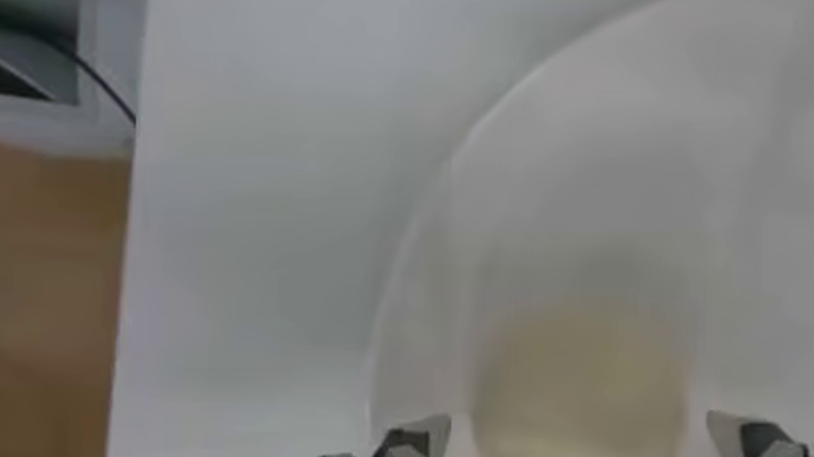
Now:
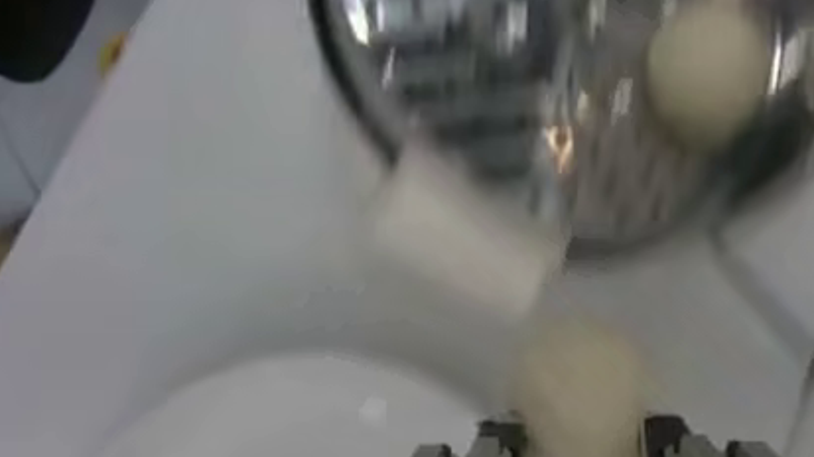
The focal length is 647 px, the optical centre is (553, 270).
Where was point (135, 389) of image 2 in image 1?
[423, 144]
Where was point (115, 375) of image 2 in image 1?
[386, 130]
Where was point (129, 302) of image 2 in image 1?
[362, 3]
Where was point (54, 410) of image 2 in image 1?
[319, 209]
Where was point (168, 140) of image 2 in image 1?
out of view
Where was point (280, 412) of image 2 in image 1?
[667, 121]
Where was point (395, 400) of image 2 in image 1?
out of view
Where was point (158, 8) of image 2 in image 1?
out of view
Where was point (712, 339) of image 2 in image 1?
out of view
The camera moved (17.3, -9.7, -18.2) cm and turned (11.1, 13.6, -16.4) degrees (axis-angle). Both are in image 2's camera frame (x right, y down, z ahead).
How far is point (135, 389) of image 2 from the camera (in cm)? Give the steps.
Match in image 1: (423, 144)
Lens distortion: small
Corrected for the turn = (423, 144) rotated by (-11.1, -13.6, 16.4) degrees = (285, 210)
Shift in y = 210 - 389 = -179 px
Pixels from centre = 210 - 270 = -60 px
Depth = (focal length * move down - pixels from centre * move ahead) / shift = (647 * (-9.7) - (-60) * (-18.2)) / (-179) = (-6275.9 - 1092) / (-179) = -7367.9 / (-179) = 41.2 cm
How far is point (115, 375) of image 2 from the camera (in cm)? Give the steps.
Match in image 1: (386, 130)
Lens distortion: small
Corrected for the turn = (386, 130) rotated by (-11.1, -13.6, 16.4) degrees = (251, 184)
Shift in y = 184 - 375 = -191 px
Pixels from centre = 184 - 270 = -86 px
Depth = (focal length * move down - pixels from centre * move ahead) / shift = (647 * (-9.7) - (-86) * (-18.2)) / (-191) = (-6275.9 - 1565.2) / (-191) = -7841.1 / (-191) = 41.1 cm
